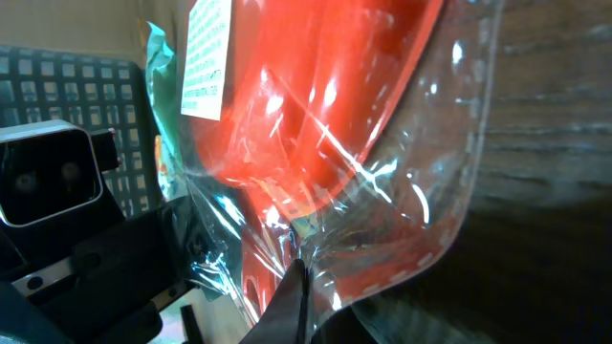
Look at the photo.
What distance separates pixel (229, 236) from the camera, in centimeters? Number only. 16.3
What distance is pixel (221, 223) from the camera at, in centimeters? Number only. 16.9
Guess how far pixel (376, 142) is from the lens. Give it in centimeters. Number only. 8.5
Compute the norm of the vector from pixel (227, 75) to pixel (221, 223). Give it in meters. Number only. 0.081
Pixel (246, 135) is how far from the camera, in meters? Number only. 0.152
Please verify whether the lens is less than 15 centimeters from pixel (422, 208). yes
